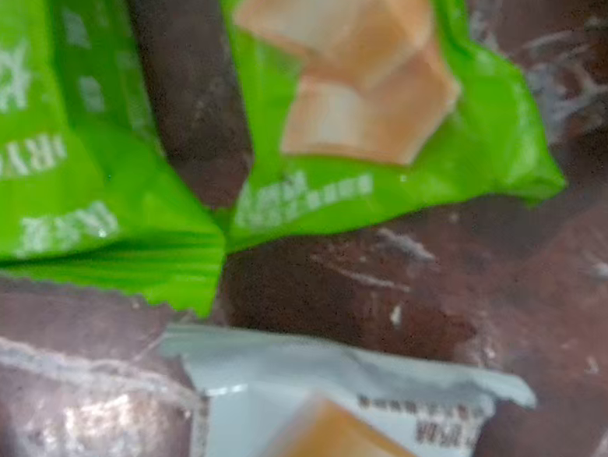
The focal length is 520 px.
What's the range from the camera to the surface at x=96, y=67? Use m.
Roughly 0.07 meters.
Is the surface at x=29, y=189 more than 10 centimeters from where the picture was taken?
No.
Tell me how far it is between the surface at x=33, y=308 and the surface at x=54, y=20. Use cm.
Roughly 5 centimeters.
